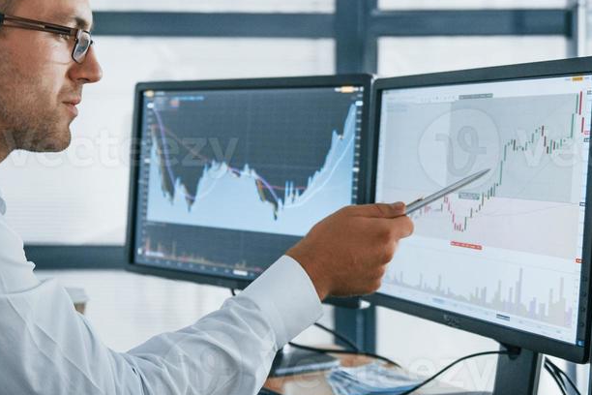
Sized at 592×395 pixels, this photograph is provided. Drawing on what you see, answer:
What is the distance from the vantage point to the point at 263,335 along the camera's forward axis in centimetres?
116

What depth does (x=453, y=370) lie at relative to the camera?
323cm

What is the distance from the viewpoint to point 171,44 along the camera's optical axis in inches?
121

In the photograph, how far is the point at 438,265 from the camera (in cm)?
147

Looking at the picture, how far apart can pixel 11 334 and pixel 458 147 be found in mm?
746

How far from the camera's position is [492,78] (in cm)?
137

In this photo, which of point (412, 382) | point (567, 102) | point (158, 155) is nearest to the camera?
point (567, 102)

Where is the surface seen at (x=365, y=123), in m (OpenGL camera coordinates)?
(0.12, 0.13, -1.65)

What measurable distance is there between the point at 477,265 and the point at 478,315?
0.07 metres

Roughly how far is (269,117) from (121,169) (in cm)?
140

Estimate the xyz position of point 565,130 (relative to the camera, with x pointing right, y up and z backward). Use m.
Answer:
(0.36, 0.09, -1.24)

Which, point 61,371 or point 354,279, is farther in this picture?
point 354,279

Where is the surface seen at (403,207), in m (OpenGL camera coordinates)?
(0.15, -0.01, -1.29)

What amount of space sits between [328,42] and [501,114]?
5.78 feet

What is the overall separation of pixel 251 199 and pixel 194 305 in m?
1.40

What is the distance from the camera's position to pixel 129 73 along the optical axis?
10.1ft

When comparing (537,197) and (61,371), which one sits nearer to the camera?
(61,371)

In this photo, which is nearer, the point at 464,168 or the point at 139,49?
the point at 464,168

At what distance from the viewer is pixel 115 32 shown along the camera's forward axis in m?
3.06

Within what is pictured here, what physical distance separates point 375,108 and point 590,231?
560 mm

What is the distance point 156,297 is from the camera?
313cm

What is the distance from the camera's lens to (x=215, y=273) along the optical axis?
187cm

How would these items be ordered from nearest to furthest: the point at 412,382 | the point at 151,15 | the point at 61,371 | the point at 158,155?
the point at 61,371 < the point at 412,382 < the point at 158,155 < the point at 151,15
